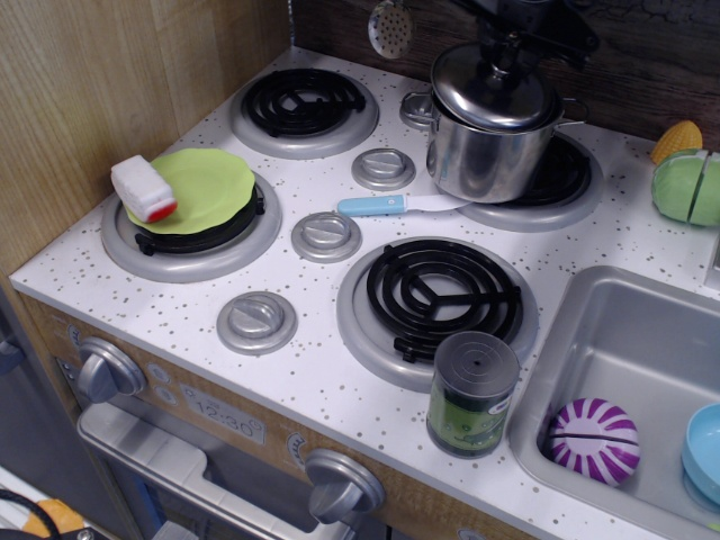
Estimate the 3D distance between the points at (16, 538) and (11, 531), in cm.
0.4
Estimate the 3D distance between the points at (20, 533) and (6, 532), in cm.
0.6
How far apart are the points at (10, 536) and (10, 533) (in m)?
0.001
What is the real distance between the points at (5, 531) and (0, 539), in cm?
0.3
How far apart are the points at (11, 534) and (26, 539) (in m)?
0.006
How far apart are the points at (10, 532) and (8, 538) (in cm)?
0.2
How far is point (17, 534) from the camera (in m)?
0.263
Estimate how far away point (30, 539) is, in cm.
26.2
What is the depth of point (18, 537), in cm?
26.2
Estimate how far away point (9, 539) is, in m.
0.262
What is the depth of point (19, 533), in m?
0.263
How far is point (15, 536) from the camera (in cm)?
26.3
